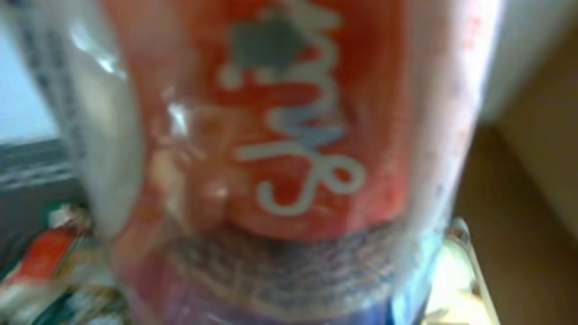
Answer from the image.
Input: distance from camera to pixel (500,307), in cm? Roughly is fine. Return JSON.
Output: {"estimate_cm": 46}
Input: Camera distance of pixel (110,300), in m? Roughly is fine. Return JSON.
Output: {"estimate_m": 0.44}
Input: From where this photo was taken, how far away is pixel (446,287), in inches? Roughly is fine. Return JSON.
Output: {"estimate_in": 19}
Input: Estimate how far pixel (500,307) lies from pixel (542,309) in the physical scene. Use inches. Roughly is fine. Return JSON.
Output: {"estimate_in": 2}
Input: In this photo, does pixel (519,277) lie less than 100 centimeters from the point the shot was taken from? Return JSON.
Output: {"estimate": true}
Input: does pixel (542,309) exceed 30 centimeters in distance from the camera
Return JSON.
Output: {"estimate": true}
